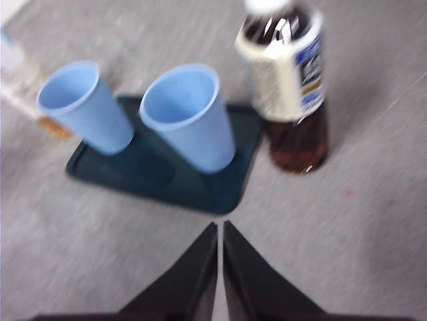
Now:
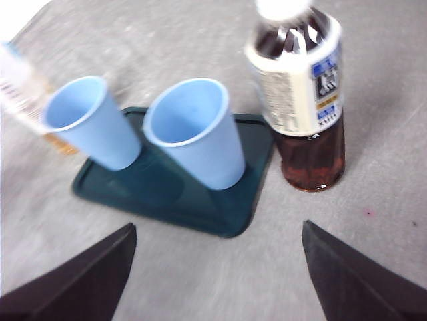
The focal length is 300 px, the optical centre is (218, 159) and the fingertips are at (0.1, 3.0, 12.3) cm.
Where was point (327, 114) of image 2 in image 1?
[311, 100]
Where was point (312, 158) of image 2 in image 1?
[298, 142]
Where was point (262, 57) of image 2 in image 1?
[251, 45]
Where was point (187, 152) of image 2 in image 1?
[180, 135]
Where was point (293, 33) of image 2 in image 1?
[279, 24]
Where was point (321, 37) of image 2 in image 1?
[305, 27]
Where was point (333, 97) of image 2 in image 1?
[316, 84]
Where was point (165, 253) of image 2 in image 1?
[159, 229]
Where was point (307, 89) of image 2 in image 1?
[292, 76]
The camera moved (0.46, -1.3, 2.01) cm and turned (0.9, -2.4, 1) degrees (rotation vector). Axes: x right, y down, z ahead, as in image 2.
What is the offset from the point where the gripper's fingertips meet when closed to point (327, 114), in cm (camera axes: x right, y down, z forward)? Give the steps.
Match in image 1: (311, 100)
Lens distortion: small, but there's too little parallax to triangulate reliably
Depth by eye ≈ 23.2 cm
Right of the camera = (x - centre x) × depth / focal length = (327 - 218) × 23.2 / 300 = 8.4 cm
Down from the camera = (y - centre y) × depth / focal length = (114 - 159) × 23.2 / 300 = -3.5 cm
Offset = (right, down, depth) - fingertips = (8.4, -3.5, 23.2) - (0.1, 3.0, 12.3) = (8.3, -6.5, 10.9) cm
Between the fingers? no
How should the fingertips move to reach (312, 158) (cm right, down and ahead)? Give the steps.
Match in image 1: (298, 142)
Lens distortion: small
Corrected for the turn = (298, 142) rotated by (-0.9, 2.4, -1) degrees = (311, 145)
Disparity in y = 145 - 158 = -13 px
Pixels from centre = 145 - 159 = -14 px
Depth = (focal length × move down - pixels from centre × move ahead) / disparity = (300 × (-1.3) - (-14) × 2.01) / (-13) = (-390 - (-28.14)) / (-13) = -361.86 / (-13) = 27.8 cm
Right of the camera = (x - centre x) × depth / focal length = (312 - 218) × 27.8 / 300 = 8.7 cm
Down from the camera = (y - centre y) × depth / focal length = (158 - 159) × 27.8 / 300 = -0.1 cm
Offset = (right, down, depth) - fingertips = (8.7, -0.1, 27.8) - (0.1, 3.0, 12.3) = (8.6, -3.1, 15.5) cm
Between the fingers? no
